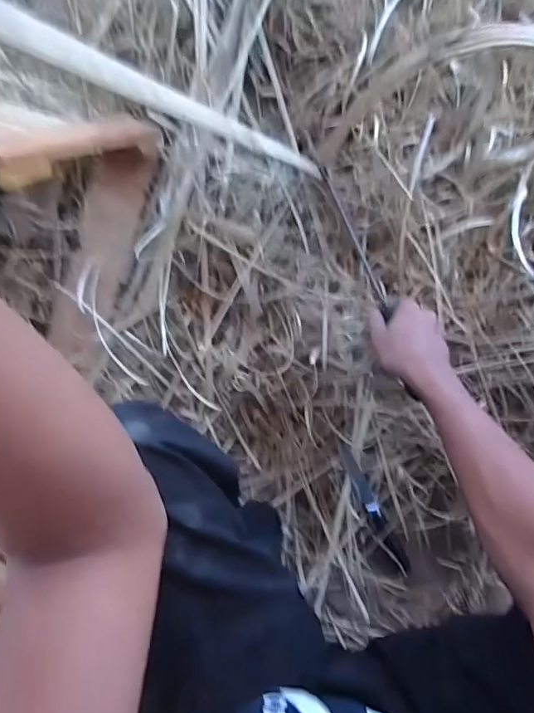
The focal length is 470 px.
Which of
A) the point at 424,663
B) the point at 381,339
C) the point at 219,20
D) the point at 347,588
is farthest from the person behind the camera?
the point at 219,20

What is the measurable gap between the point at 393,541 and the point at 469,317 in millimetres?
327

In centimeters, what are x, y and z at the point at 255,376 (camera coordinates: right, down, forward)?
(-1.7, 3.2, 65.6)

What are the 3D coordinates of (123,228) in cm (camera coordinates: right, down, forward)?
(-20.6, -17.7, 68.3)

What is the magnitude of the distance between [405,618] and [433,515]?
5.89 inches

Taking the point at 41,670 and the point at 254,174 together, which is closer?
the point at 41,670

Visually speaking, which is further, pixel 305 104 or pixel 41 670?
pixel 305 104

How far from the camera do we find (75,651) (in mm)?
206

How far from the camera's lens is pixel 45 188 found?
2.253 feet

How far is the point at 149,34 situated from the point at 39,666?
0.792 metres

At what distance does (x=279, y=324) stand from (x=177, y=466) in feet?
1.227

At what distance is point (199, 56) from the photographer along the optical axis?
688 millimetres

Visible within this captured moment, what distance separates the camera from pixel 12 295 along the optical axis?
647 millimetres

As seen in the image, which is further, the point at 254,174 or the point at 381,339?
the point at 254,174

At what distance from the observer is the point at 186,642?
33.6 centimetres

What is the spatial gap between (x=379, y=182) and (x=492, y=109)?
5.90 inches

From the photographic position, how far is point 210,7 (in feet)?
2.278

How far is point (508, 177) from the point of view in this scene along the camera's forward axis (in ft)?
2.043

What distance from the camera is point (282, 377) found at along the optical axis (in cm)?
65.7

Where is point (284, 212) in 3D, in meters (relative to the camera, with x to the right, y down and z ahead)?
(0.022, -0.190, 0.665)

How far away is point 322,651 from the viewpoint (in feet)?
1.342

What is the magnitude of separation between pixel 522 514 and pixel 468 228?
37.8 centimetres

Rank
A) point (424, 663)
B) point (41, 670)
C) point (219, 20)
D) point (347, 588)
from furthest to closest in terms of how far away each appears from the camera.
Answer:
point (219, 20), point (347, 588), point (424, 663), point (41, 670)
